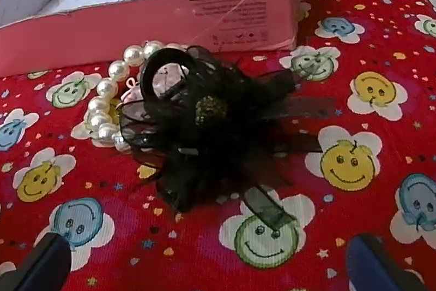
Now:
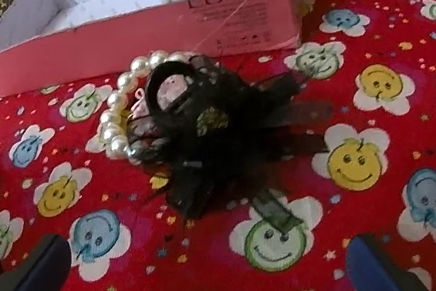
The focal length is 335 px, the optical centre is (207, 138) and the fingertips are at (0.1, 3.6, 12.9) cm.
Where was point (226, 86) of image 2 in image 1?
[226, 76]
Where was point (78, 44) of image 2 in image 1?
[71, 28]
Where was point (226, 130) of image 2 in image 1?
[223, 121]
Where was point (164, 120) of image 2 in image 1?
[158, 107]
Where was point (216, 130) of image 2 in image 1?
[214, 118]
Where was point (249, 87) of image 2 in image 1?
[249, 79]
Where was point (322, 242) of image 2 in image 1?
[314, 240]
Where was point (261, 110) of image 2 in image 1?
[257, 105]
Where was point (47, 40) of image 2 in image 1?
[41, 22]
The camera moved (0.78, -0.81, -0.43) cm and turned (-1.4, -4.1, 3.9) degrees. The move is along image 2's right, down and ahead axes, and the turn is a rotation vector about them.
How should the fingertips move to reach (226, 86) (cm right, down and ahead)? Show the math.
In image 1: (226, 76)
Lens distortion: small
With the camera's turn undone = (226, 76) rotated by (1.4, 4.1, -3.9) degrees = (246, 65)
Parallax in y = 65 - 86 = -21 px
Pixels from centre = 65 - 138 = -73 px
Depth = (focal length × move down - pixels from centre × move ahead) / parallax = (335 × (-0.81) - (-73) × (-0.43)) / (-21) = (-271.35 - 31.39) / (-21) = -302.74 / (-21) = 14.4 cm
Right of the camera = (x - centre x) × depth / focal length = (226 - 207) × 14.4 / 335 = 0.8 cm
Down from the camera = (y - centre y) × depth / focal length = (86 - 138) × 14.4 / 335 = -2.2 cm
From the fingertips = (right, down, depth) - fingertips = (0.8, -2.2, 14.4) - (0.1, 3.6, 12.9) = (0.7, -5.8, 1.5) cm
Would closing now pinch that exact spot? no
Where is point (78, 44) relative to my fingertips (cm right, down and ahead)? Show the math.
In image 1: (71, 28)
Lens distortion: too large to triangulate
Depth ≈ 21.7 cm
Right of the camera ≈ -9.1 cm
Down from the camera ≈ -6.7 cm
From the fingertips = (right, down, depth) - fingertips = (-9.1, -6.7, 21.7) - (0.1, 3.6, 12.9) = (-9.2, -10.3, 8.8) cm
Would closing now pinch that exact spot? no
